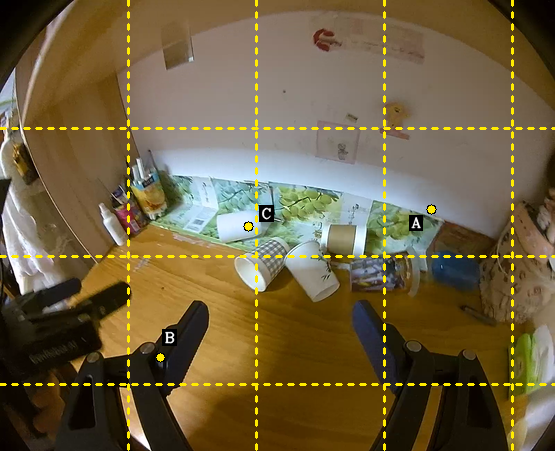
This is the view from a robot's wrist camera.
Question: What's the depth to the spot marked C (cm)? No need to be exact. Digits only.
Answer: 43

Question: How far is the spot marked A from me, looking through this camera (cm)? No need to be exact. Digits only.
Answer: 33

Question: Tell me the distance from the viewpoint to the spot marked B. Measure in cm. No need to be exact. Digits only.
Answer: 6

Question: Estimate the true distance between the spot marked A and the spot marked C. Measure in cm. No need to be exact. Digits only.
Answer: 37

